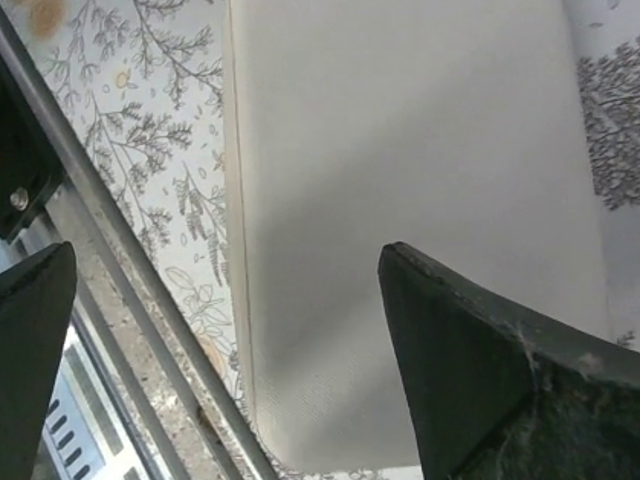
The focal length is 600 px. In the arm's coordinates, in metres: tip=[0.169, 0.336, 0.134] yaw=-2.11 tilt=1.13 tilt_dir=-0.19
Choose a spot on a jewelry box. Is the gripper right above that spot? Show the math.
Jewelry box: at (410, 158)
Spot straight below the gripper: (302, 255)
Error right in the image ≈ 0.026 m
Error up in the image ≈ 0.030 m
Image right, in the arm's axes = (cos(yaw), sin(yaw)) = (cos(-2.11), sin(-2.11)) = (-0.513, -0.858)
Image up, in the arm's axes = (-sin(yaw), cos(yaw)) = (0.858, -0.513)
Move = error right · image right + error up · image up = 0.026 · (-0.513, -0.858) + 0.030 · (0.858, -0.513) = (0.012, -0.038) m
Target = tip + move = (0.169, 0.336) + (0.012, -0.038) = (0.181, 0.298) m
Distance to move = √(0.012² + (-0.038)²) = 0.040 m
Lined up (within 0.02 m)? 0.040 ≥ 0.02, so no
